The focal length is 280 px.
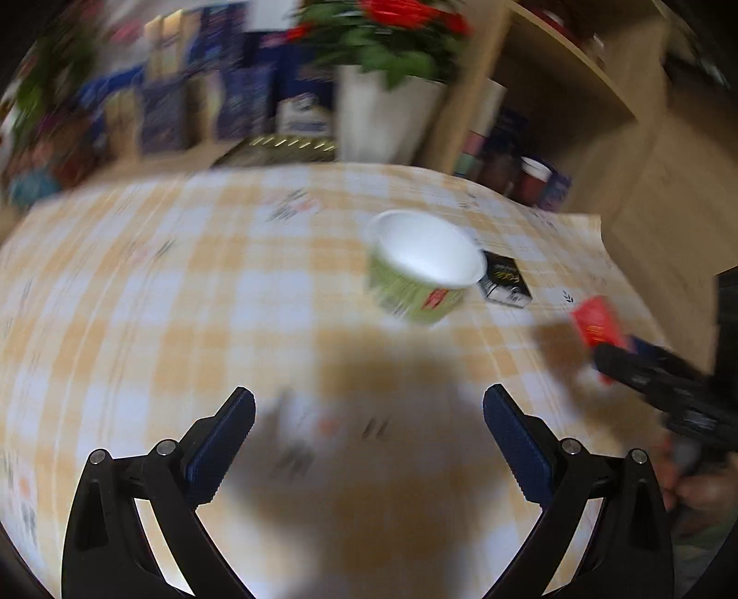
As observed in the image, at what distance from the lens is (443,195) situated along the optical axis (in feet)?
1.265

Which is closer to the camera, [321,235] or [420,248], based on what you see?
[420,248]

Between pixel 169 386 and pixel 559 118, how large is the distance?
3.084 feet

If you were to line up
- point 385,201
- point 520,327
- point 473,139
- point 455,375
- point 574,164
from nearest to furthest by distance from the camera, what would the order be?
point 455,375 < point 520,327 < point 385,201 < point 473,139 < point 574,164

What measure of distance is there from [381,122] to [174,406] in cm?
41.9

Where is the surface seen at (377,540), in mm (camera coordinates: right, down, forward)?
(5, 118, 107)

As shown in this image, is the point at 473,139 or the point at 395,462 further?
the point at 473,139

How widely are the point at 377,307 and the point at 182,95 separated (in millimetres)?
553

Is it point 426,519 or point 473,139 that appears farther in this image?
point 473,139

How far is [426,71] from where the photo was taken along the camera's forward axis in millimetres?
240

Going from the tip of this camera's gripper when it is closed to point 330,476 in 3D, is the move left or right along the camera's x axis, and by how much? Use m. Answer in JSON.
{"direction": "left", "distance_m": 0.019}

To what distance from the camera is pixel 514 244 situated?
0.347m

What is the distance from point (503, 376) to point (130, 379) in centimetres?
26.1

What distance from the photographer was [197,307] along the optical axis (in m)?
0.176

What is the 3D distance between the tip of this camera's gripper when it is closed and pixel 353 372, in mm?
42

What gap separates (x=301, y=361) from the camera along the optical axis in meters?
0.169

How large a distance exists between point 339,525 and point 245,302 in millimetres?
154

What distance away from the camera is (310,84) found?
1.515 feet

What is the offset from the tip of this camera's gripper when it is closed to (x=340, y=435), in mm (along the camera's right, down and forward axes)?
(-14, 36, 13)

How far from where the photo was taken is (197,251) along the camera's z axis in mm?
211

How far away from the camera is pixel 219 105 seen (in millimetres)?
412

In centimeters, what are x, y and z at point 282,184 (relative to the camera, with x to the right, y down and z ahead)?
(-10.2, -14.8, 31.3)

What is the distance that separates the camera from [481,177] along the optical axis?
1.685ft

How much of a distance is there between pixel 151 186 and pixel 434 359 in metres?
0.391

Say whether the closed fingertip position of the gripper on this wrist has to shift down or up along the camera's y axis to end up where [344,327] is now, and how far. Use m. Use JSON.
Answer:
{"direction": "up", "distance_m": 0.020}

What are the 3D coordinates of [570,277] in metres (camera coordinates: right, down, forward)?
(0.290, -0.041, 0.327)

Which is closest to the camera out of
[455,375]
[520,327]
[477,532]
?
[477,532]
